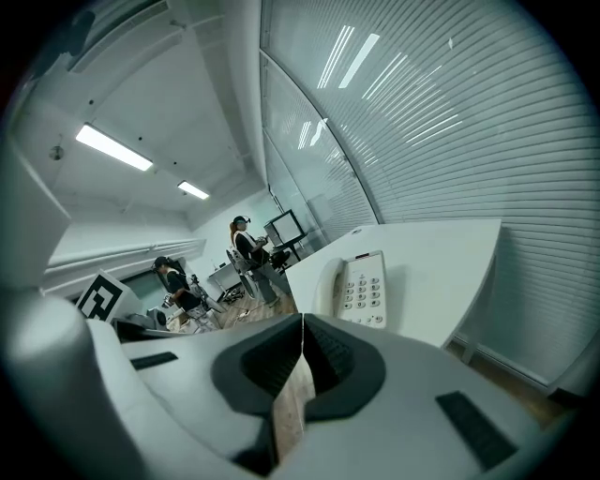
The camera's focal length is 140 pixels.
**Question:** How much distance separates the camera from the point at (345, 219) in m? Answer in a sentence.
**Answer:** The distance from the camera to the point at (345, 219) is 1.16 metres.

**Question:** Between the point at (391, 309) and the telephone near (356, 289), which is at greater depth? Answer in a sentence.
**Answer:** Checking the point at (391, 309) against the telephone near (356, 289), the farther from the camera turns out to be the telephone near (356, 289).

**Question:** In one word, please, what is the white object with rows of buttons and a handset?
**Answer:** Telephone

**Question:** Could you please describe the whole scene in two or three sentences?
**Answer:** A wide-angle view from a gripper shows a room with a white table on the right, holding a white push-button telephone, beside a glass partition with horizontal blinds. In the background, two people wearing dark caps are near some equipment and a screen on a stand. Bright rectangular lights shine from the white ceiling.

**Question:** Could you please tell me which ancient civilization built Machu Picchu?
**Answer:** The Inca

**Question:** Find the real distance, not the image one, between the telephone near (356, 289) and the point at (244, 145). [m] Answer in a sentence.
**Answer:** The telephone near (356, 289) and the point at (244, 145) sit about 4.25 metres from each other.

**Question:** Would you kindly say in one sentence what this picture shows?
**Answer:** It shows a fisheye view over a gripper's jaws of an indoor workspace with furniture, a slatted partition and two people in the background.

